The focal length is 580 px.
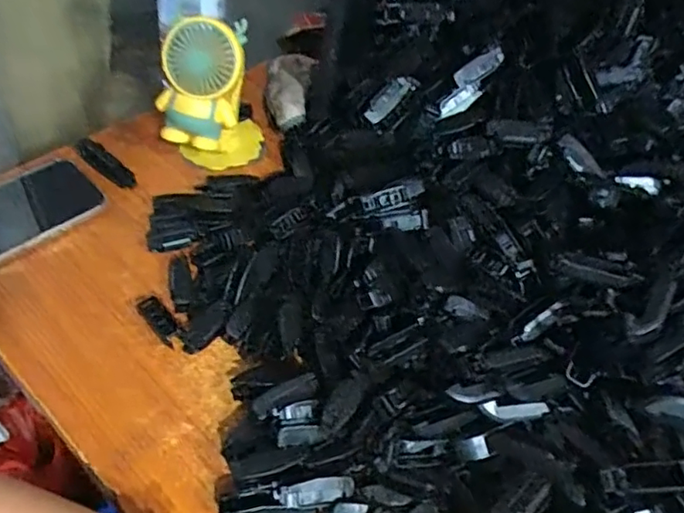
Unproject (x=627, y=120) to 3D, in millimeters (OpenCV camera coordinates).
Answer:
(229, -110, 490)

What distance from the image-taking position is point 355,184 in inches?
20.05

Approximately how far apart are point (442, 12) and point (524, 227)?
0.222 m

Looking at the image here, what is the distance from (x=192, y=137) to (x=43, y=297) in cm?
18.3

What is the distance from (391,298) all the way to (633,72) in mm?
297

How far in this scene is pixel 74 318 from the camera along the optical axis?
44.1 cm

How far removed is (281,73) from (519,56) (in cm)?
26.4

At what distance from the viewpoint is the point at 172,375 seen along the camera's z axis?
0.421m

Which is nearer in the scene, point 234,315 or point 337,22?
point 234,315

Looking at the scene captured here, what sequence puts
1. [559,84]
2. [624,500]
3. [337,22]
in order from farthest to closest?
[337,22]
[559,84]
[624,500]

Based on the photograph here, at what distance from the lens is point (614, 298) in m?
0.381

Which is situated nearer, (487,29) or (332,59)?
(487,29)

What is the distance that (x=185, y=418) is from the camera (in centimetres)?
40.2

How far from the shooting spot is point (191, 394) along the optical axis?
413 millimetres

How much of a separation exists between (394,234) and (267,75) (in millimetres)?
328

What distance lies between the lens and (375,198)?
0.475 m

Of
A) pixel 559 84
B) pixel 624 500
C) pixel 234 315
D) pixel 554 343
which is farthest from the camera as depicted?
pixel 559 84

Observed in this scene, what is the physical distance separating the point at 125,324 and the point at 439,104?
0.320 metres

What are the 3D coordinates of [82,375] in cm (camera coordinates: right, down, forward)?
(-19.1, 8.8, 41.4)

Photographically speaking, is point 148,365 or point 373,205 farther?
point 373,205

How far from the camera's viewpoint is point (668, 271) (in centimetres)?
37.4

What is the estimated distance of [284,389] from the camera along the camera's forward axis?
1.272 ft

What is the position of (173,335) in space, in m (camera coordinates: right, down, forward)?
(-0.129, 0.060, 0.435)
